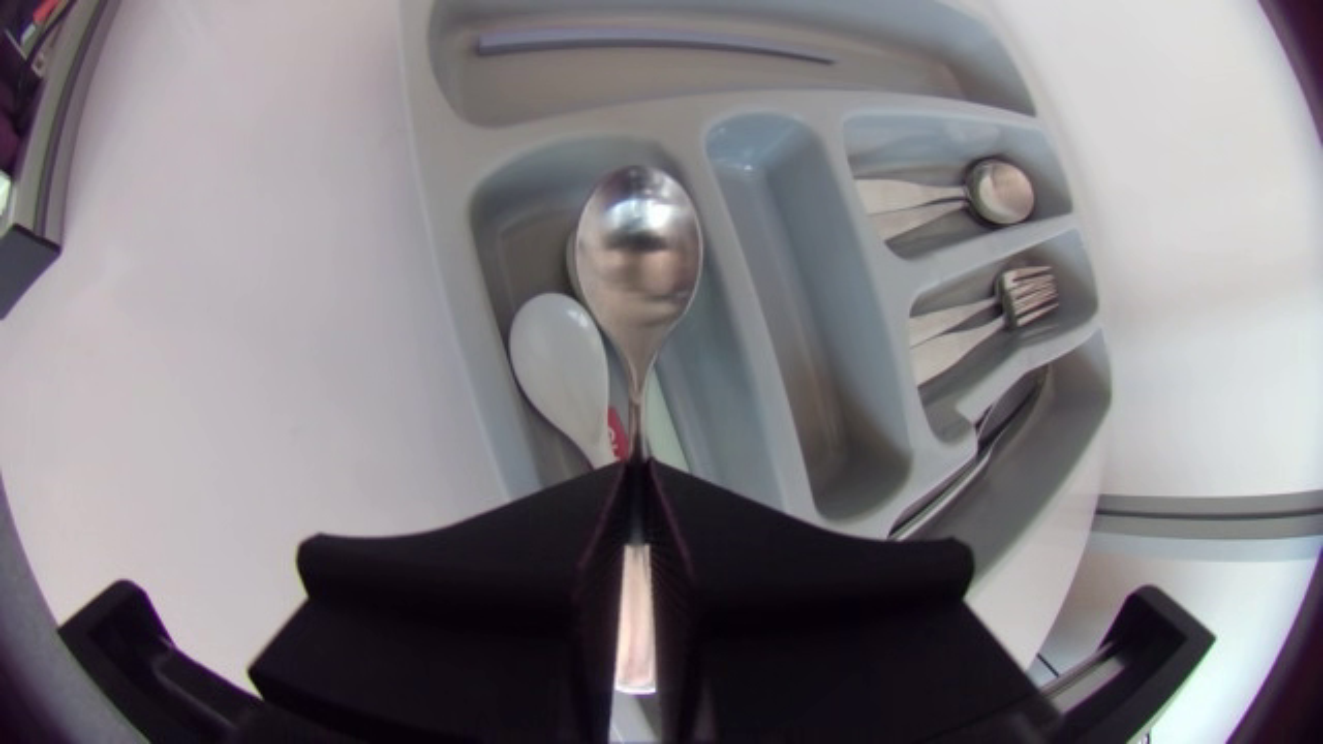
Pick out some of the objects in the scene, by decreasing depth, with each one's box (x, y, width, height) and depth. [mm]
silver fork: [907, 267, 147, 80], 215 mm
silver fork: [912, 271, 146, 113], 189 mm
gray cutlery tray: [401, 2, 709, 564], 153 mm
white plastic spoon: [509, 293, 107, 176], 127 mm

